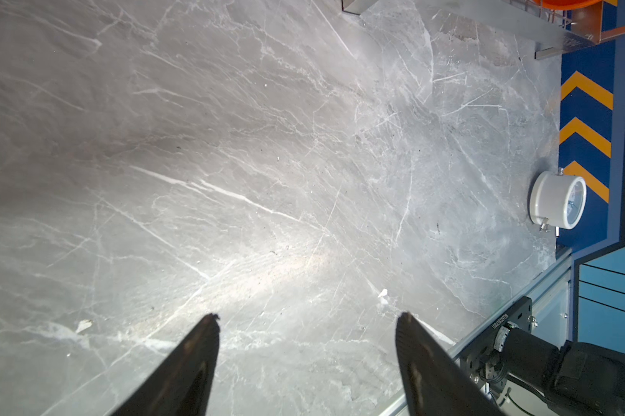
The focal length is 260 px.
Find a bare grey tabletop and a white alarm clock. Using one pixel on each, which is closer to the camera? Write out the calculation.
Bare grey tabletop: at (229, 154), depth ≈ 18.4 cm
White alarm clock: at (559, 199), depth ≈ 40.0 cm
Comparison: 18.4 < 40.0
Answer: bare grey tabletop
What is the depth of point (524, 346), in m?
0.373
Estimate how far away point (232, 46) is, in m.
0.180
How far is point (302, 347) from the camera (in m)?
0.228
